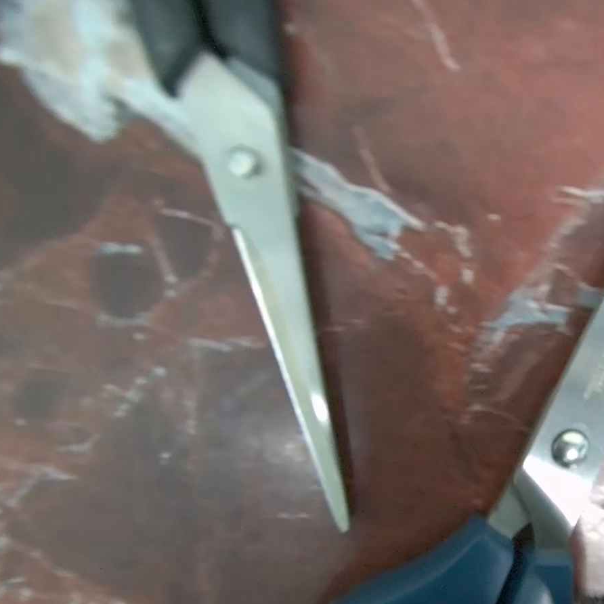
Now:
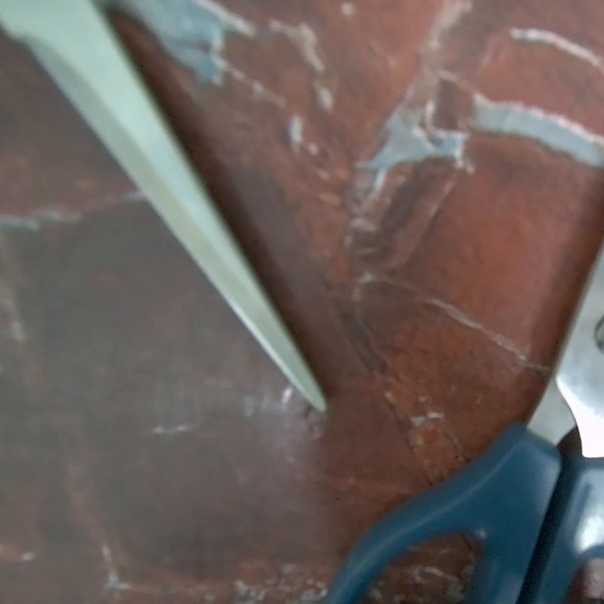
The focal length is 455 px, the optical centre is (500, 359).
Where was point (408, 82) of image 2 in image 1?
[530, 269]
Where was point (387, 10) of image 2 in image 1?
[522, 220]
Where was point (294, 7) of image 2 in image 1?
[455, 213]
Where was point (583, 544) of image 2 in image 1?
moved
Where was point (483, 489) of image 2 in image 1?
moved
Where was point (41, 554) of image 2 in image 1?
out of view
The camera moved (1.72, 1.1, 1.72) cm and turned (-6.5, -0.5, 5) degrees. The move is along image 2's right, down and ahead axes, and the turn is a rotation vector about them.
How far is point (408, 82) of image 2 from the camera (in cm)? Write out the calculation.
In image 1: (530, 269)
Lens distortion: small, but non-square pixels can throw off triangulation
Depth by eye ~ 6.4 cm
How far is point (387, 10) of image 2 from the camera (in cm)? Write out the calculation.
In image 1: (522, 220)
Lens distortion: small, but non-square pixels can throw off triangulation
Depth by eye ~ 6.1 cm
